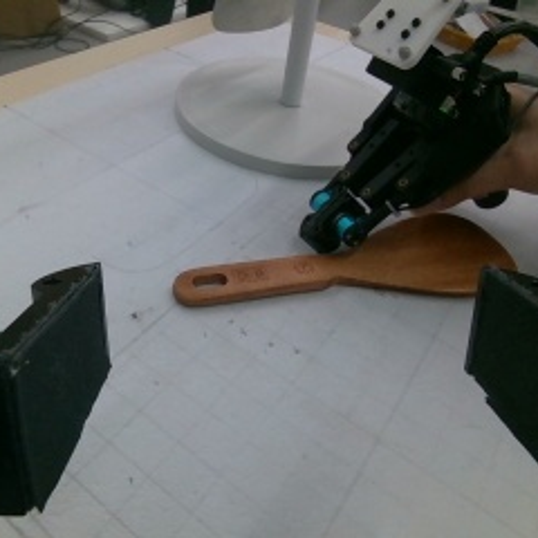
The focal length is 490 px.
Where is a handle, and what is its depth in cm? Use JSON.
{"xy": [218, 285], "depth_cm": 27.8}
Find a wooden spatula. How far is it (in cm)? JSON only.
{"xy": [427, 254], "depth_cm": 31.8}
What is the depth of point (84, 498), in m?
0.19
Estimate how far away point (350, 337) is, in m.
0.27
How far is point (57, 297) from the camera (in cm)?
8.2
